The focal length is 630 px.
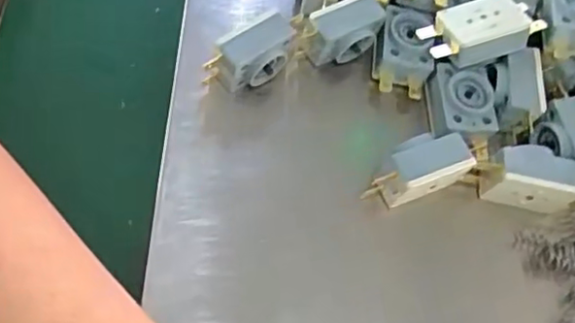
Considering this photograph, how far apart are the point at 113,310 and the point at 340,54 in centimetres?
17.1

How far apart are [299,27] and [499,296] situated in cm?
15.8

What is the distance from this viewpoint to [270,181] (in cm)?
30.3

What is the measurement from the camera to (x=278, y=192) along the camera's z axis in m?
0.30

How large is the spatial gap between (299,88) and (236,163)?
5.7 centimetres

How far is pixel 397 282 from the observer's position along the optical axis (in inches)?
11.66

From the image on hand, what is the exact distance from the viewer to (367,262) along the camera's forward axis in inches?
11.72

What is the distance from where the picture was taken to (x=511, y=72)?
1.061 feet

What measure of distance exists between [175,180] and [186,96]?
0.05 m

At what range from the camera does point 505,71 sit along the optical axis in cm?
32.3

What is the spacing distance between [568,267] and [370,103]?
0.392 feet

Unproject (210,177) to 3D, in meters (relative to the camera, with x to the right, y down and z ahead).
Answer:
(-0.036, 0.008, 0.292)

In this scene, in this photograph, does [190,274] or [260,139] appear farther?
[260,139]

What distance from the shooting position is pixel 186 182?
11.24 inches

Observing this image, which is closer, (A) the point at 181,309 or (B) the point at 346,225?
(A) the point at 181,309

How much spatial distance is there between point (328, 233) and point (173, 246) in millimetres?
74

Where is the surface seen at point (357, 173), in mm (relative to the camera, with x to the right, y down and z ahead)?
(34, 5, 314)

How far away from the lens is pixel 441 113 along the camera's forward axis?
31.5cm

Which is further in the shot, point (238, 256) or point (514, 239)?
point (514, 239)

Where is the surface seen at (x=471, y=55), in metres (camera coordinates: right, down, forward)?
(0.089, -0.052, 0.315)

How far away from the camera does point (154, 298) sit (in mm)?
260
